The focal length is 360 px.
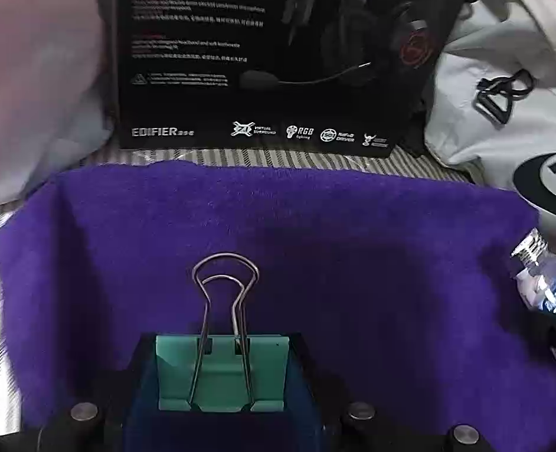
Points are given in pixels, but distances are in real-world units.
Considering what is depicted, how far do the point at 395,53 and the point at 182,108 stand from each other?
0.14 meters

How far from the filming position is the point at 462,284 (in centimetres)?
21.7

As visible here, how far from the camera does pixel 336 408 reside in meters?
0.07

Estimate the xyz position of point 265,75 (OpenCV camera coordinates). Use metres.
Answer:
(-0.005, -0.090, 0.204)

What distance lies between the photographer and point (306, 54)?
0.654 feet

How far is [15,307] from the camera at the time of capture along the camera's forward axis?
108mm

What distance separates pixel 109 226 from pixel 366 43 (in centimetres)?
18.2

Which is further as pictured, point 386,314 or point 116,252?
point 386,314

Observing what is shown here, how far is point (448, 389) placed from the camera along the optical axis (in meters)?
0.17

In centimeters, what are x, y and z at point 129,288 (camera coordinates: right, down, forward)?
(-6.7, 2.9, 15.4)

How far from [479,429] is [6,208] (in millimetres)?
300

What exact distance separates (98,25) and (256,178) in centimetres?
11.7

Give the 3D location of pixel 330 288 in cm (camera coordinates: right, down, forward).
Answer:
(2.8, 3.2, 18.7)

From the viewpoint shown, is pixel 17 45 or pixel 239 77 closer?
pixel 17 45

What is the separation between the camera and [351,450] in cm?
6.5

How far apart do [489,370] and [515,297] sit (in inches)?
2.89

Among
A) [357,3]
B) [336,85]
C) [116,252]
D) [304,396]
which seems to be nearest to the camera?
[304,396]

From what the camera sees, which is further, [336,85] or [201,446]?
[336,85]

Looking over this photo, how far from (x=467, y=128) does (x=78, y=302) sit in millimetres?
288

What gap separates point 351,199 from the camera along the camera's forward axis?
20.2 centimetres

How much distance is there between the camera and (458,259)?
0.747 ft

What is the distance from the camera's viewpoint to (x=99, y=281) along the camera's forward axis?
149 mm

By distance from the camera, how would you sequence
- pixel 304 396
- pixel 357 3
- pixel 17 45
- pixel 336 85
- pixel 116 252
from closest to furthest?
pixel 304 396, pixel 17 45, pixel 116 252, pixel 357 3, pixel 336 85
